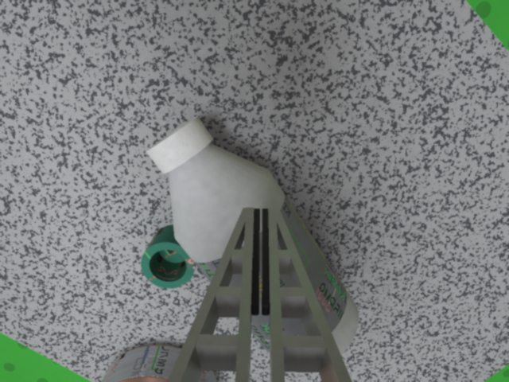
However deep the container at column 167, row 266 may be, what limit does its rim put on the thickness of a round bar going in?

2 cm

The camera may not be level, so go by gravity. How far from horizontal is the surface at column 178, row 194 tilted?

46°

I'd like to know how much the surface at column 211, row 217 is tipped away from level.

31°

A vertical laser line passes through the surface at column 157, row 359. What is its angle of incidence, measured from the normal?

90°

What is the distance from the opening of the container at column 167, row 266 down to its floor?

2 cm

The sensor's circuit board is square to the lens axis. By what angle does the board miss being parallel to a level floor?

20°

